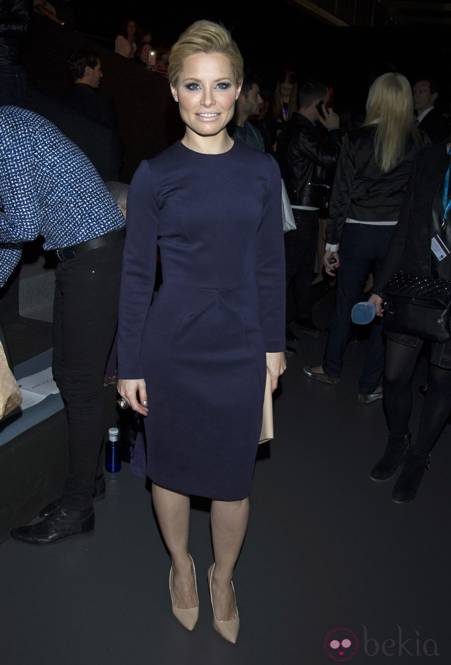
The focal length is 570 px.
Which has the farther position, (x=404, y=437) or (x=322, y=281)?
(x=322, y=281)

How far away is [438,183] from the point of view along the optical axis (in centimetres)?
218

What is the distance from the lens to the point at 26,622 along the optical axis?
179 centimetres

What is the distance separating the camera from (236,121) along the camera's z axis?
373 cm

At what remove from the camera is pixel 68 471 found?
2.22 m

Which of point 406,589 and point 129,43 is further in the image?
point 129,43

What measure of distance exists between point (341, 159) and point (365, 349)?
1.57m

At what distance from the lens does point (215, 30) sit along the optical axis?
55.7 inches

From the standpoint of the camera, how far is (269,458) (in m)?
2.78

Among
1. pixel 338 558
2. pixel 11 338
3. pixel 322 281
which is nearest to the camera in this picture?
pixel 338 558

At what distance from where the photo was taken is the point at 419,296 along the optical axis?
2182 millimetres

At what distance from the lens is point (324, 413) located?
3.24m

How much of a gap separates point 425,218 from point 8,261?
1.59 m

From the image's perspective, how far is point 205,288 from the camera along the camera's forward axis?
1525 mm

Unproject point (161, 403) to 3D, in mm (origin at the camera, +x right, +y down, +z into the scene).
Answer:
(-186, 206, 1638)

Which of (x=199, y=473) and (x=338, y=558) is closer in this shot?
(x=199, y=473)

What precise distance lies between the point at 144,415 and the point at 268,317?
1.58 feet

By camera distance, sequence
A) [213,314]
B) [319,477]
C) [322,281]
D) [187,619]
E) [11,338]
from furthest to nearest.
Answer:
[322,281], [11,338], [319,477], [187,619], [213,314]

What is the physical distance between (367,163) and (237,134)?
105 cm

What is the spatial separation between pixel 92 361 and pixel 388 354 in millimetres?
1266

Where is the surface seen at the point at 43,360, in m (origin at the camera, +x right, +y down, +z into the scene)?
(-0.94, 0.14, 2.93)

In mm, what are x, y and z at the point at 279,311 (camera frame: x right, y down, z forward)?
(159, -63, 1682)

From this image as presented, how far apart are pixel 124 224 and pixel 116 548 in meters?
1.21
